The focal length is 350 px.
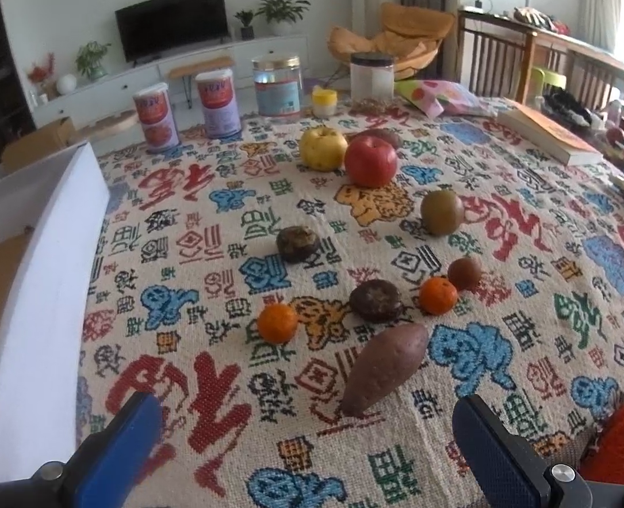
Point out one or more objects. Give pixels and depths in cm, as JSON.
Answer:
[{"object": "book", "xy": [554, 134], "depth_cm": 52.4}, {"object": "tabletop", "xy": [445, 480], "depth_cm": 18.5}, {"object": "white cardboard box", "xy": [39, 315], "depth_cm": 21.9}, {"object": "TV", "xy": [172, 22], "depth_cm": 221.8}, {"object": "tapered sweet potato", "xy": [385, 368], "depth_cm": 21.9}]

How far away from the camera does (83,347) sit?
0.28m

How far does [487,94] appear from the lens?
6.665 ft

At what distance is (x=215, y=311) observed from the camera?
306 mm

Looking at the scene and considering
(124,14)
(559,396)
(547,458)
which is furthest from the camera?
(124,14)

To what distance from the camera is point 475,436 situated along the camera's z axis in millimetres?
88

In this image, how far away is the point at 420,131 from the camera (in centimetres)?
58.5

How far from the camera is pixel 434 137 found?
22.21 inches

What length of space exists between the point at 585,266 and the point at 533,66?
6.777ft

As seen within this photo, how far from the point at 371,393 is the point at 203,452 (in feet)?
0.40

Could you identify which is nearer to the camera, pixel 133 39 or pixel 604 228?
pixel 604 228

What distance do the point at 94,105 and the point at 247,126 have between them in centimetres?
254.4

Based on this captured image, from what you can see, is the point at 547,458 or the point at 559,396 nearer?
the point at 547,458

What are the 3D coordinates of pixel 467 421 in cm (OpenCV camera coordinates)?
(4.9, 5.1, 9.3)

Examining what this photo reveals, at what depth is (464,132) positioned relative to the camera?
58.6 cm

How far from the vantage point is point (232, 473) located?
19.9cm

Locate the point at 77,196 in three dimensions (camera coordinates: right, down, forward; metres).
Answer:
(-0.274, -0.076, 0.350)

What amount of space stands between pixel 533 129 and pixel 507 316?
482 millimetres
